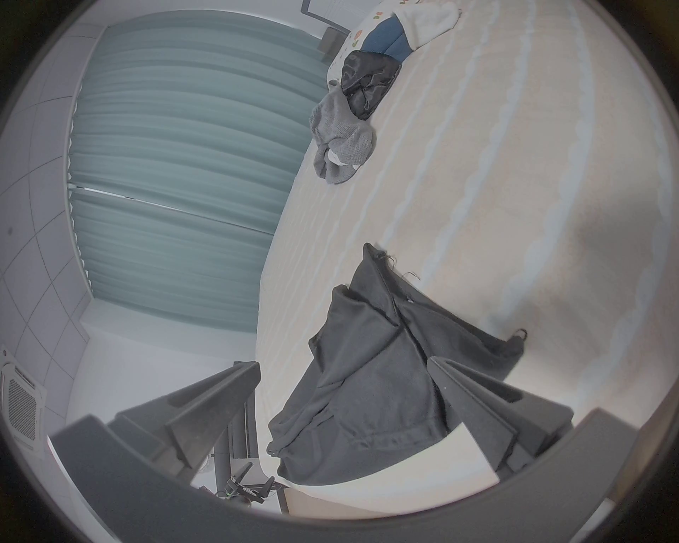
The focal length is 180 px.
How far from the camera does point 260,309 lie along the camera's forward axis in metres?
1.16

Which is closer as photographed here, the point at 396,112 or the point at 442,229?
the point at 442,229

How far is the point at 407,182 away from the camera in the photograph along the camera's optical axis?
0.673 feet

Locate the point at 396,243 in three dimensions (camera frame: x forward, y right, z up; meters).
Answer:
(0.205, 0.067, 0.033)

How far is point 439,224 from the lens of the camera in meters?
0.16

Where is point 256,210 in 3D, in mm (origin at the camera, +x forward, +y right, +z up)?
(1503, -738, 546)

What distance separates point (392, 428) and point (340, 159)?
42.2 cm

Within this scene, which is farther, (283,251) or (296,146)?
(296,146)

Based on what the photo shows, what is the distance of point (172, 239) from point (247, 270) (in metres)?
0.84

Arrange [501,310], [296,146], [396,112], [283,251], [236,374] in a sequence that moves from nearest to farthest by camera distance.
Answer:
1. [236,374]
2. [501,310]
3. [396,112]
4. [283,251]
5. [296,146]

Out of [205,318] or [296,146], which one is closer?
[296,146]

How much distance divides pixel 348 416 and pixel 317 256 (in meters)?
0.32

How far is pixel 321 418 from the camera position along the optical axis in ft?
0.78

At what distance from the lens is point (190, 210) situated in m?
1.29

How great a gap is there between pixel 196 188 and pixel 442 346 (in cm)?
183.5

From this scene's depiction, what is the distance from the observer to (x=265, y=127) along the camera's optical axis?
1.11 m

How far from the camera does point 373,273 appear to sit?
0.21 meters

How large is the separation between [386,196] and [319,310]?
0.767 ft

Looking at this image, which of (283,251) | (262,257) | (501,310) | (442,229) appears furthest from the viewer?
(262,257)

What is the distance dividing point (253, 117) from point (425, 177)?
1.54 meters

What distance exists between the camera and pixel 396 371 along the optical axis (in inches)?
5.93

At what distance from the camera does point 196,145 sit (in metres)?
1.01

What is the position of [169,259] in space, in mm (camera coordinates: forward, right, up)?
(1464, -1744, 127)
